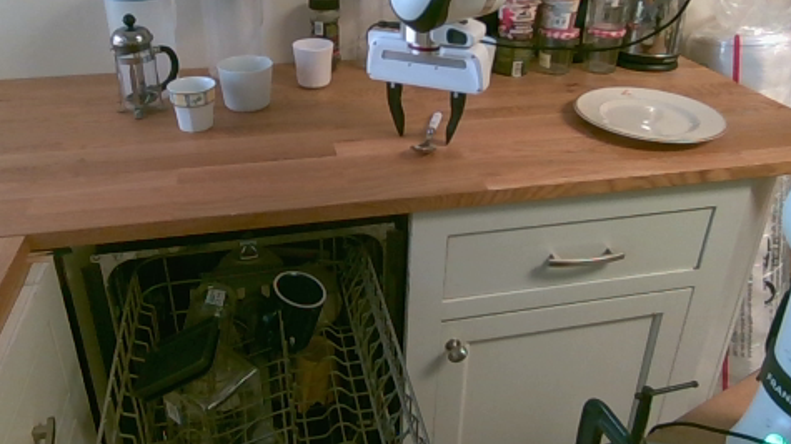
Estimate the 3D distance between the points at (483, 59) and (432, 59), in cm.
8.1
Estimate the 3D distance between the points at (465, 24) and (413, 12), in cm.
16.9
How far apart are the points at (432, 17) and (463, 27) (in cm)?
15.2
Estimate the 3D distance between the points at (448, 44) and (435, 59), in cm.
4.6
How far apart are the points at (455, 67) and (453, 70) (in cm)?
0.6
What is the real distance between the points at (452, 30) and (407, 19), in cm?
13.2
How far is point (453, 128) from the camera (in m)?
1.084
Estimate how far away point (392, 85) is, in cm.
110.1
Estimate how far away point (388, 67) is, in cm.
108.2
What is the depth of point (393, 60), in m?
1.073
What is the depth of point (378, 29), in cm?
108.1
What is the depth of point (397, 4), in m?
0.882
